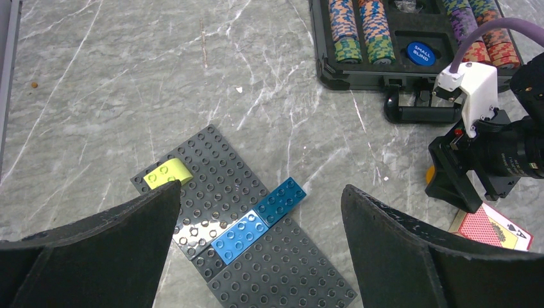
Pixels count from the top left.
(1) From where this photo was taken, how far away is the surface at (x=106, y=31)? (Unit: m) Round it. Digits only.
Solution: 0.44
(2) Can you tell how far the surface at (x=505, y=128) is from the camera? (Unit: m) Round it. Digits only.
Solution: 0.28
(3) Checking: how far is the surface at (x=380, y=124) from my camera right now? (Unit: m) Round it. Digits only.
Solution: 0.44
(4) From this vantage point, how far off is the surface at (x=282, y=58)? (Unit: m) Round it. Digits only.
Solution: 0.46
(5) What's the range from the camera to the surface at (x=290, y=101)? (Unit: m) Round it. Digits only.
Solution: 0.44
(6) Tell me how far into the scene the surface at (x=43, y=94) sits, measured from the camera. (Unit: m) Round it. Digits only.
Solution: 0.40
